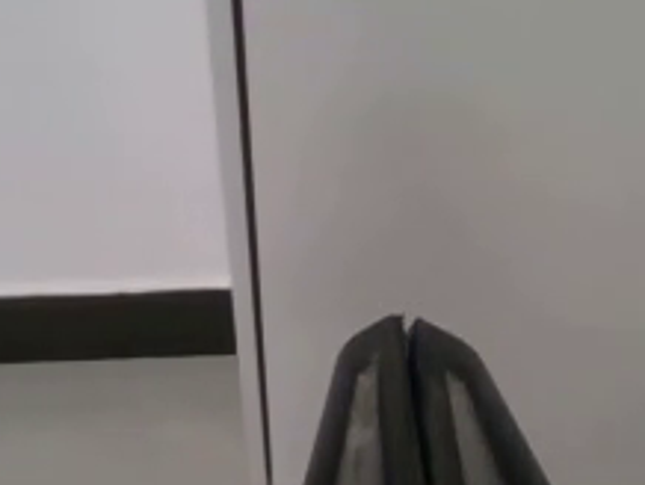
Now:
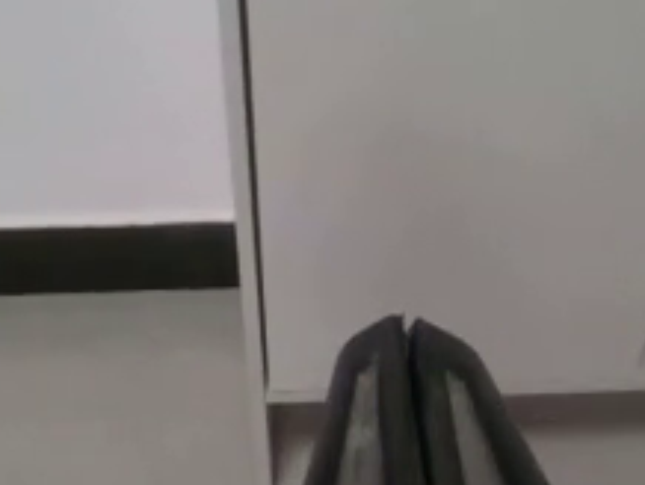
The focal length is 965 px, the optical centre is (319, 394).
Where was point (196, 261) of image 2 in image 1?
[194, 329]
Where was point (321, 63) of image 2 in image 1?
[332, 172]
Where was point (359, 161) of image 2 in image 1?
[374, 273]
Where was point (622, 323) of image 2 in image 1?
out of view
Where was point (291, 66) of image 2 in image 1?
[298, 176]
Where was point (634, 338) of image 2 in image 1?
out of view
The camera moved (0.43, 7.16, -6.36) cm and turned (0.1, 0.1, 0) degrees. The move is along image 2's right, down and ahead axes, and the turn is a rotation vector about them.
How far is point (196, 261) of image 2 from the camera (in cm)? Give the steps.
Match in image 1: (194, 329)
Lens distortion: small
With the camera's turn undone = (194, 329) rotated by (-0.1, -0.1, 0) degrees = (192, 331)
Parallax in y = 331 - 261 = 70 px
Pixels from centre = 331 - 394 = -63 px
Depth = (focal length * move down - pixels from centre * move ahead) / parallax = (965 * 7.16 - (-63) * (-6.36)) / 70 = (6909.4 - 400.68) / 70 = 6508.72 / 70 = 93.0 cm
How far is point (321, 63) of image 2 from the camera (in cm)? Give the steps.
Match in image 1: (332, 172)
Lens distortion: small
With the camera's turn undone = (332, 172) rotated by (-0.1, -0.1, 0) degrees = (330, 174)
Parallax in y = 174 - 63 = 111 px
Pixels from centre = 174 - 394 = -220 px
Depth = (focal length * move down - pixels from centre * move ahead) / parallax = (965 * 7.16 - (-220) * (-6.36)) / 111 = (6909.4 - 1399.2) / 111 = 5510.2 / 111 = 49.6 cm
